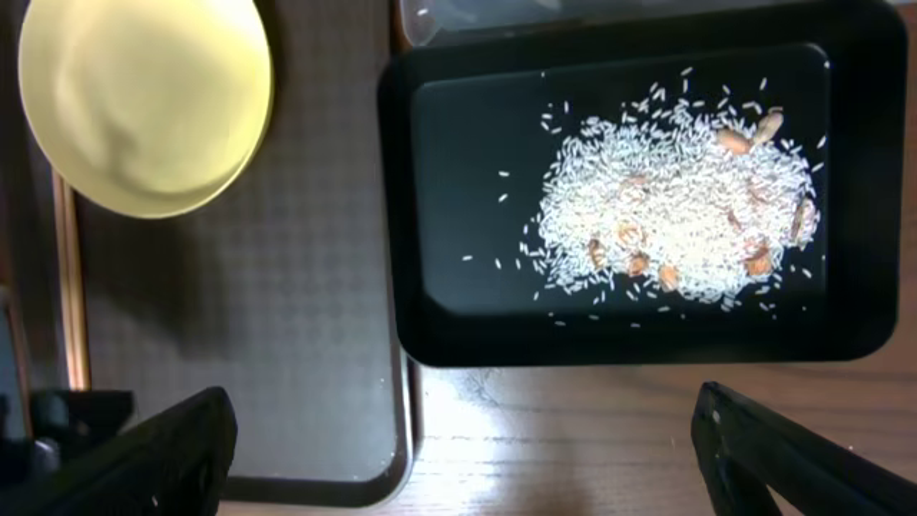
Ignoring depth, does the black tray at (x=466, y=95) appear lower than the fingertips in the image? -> no
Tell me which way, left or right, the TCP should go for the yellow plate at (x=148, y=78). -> left
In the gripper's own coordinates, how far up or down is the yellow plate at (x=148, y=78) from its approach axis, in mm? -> up by 51
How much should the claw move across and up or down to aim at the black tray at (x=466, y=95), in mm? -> right by 6 / up by 41
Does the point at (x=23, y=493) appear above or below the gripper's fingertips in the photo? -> below
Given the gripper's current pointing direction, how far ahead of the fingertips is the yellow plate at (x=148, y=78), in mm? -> 268
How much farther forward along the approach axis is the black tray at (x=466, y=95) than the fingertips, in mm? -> 239
